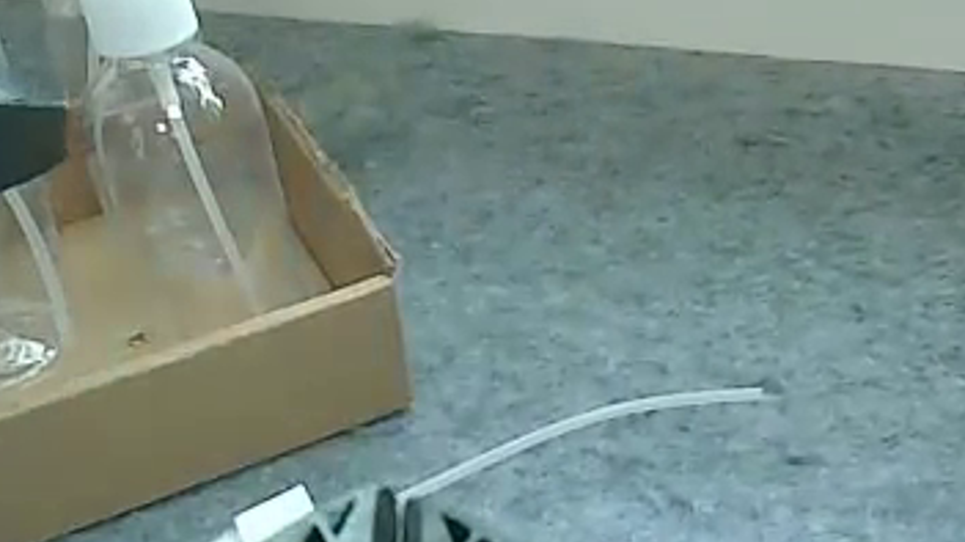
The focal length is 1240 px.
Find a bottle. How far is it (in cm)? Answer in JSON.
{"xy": [174, 114], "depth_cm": 27.2}
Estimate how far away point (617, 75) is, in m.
0.462
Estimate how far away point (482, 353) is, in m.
0.338
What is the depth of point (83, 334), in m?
0.362
